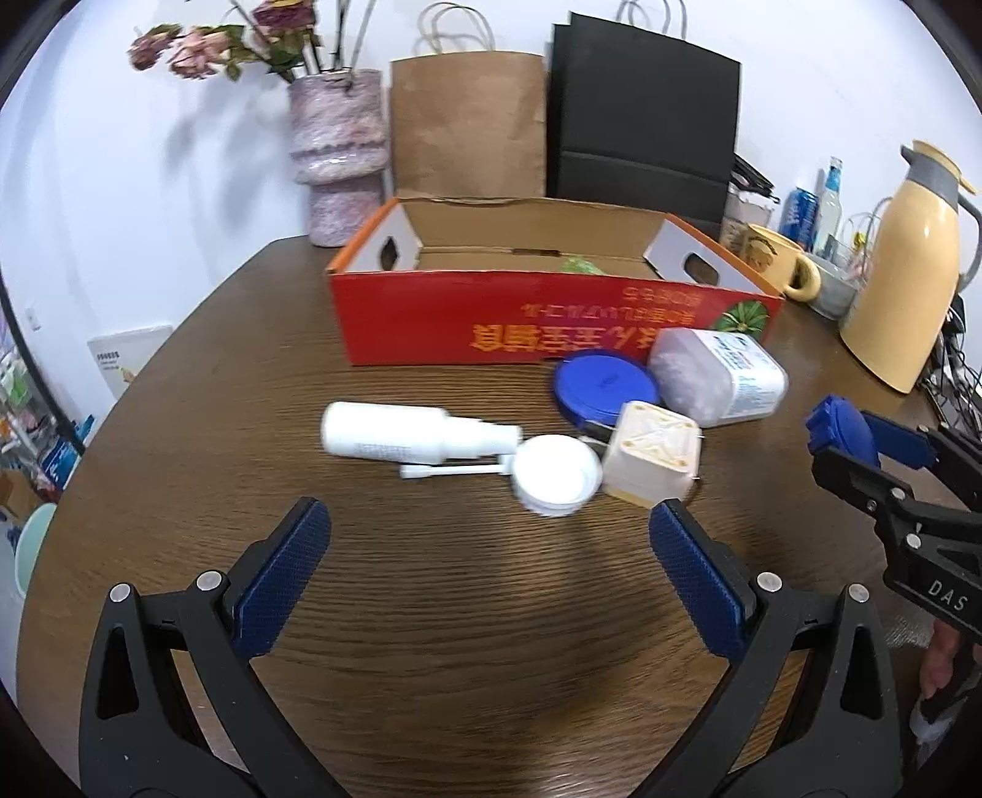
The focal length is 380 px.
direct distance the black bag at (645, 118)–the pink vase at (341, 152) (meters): 0.373
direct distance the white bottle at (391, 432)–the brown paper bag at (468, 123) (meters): 0.422
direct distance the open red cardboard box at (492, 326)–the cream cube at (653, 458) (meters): 0.125
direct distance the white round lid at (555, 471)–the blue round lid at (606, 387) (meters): 0.074
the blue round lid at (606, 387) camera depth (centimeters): 21.7
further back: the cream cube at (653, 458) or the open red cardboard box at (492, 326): open red cardboard box
